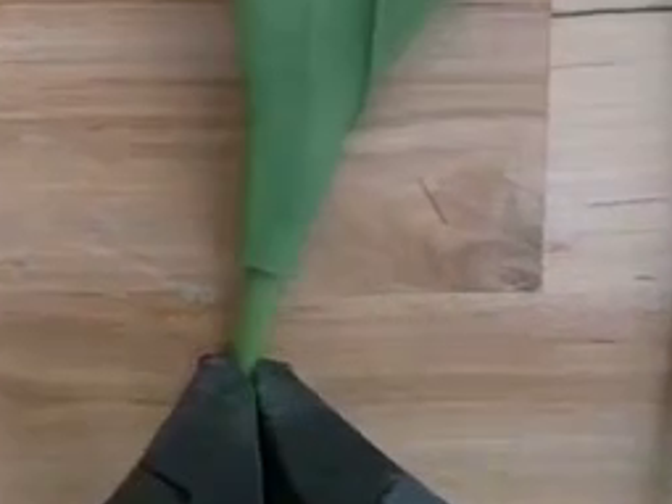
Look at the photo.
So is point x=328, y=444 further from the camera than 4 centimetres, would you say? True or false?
True

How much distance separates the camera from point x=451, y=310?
11.0 centimetres from the camera.

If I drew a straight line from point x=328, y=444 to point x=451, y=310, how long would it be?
Around 3.3 centimetres, point to point.

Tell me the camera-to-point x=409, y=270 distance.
10.8 centimetres from the camera.

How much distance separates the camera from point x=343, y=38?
Somewhere near 10.1 centimetres.

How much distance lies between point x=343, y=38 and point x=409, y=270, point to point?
They're about 2.9 centimetres apart.

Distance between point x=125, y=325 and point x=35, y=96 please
My estimate is 3.0 centimetres.

